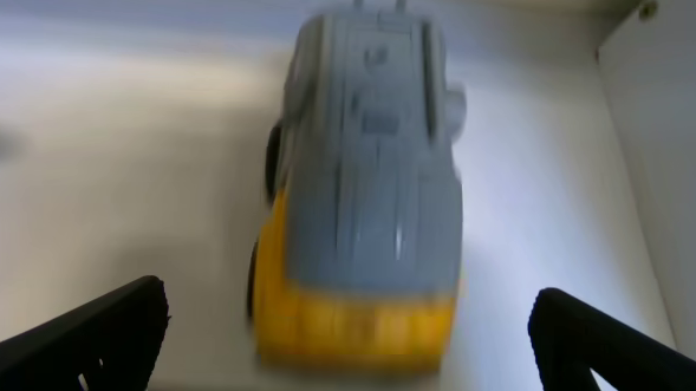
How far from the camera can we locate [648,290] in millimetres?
151

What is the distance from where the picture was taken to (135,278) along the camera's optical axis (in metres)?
0.133

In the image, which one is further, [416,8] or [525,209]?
[416,8]

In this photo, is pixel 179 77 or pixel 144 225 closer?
pixel 144 225

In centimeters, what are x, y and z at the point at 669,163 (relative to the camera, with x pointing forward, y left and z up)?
(15.8, -12.8, 1.3)

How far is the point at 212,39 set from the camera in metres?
0.179

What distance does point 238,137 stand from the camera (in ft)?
0.524

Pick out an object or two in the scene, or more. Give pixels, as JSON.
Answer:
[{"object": "grey-and-yellow toy car", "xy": [365, 201]}]

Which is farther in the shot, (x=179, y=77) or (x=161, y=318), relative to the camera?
(x=179, y=77)

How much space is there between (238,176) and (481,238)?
10.0 cm

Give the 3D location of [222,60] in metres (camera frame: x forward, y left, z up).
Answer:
(0.175, 0.059, 0.063)

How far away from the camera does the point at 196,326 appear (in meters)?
0.129

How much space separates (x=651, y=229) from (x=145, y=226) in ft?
0.660

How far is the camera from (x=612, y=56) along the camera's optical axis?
194 millimetres

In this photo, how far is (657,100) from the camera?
16.6cm

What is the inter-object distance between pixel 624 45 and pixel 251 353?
0.705 ft

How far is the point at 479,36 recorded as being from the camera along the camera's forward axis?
0.196 m

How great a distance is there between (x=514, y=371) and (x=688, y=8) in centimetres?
15.6
